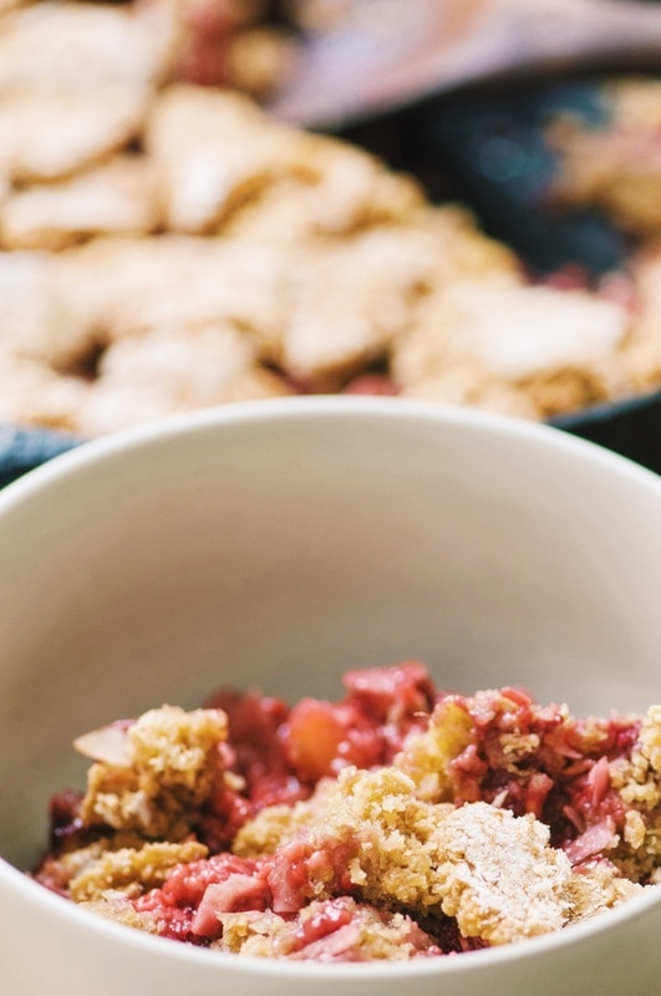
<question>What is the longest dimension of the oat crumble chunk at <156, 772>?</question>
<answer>Approx. 29 millimetres</answer>
